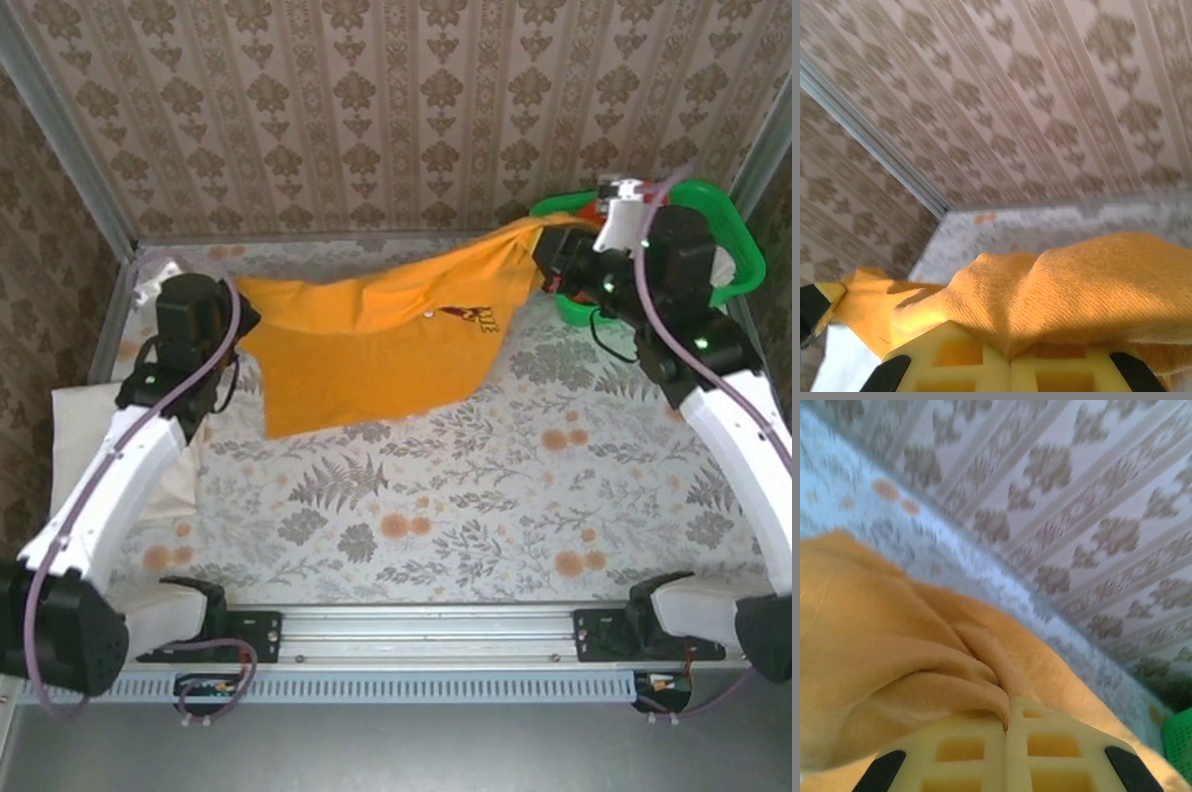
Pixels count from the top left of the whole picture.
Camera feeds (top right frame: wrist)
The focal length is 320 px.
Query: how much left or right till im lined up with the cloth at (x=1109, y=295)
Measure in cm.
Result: right 2.1 centimetres
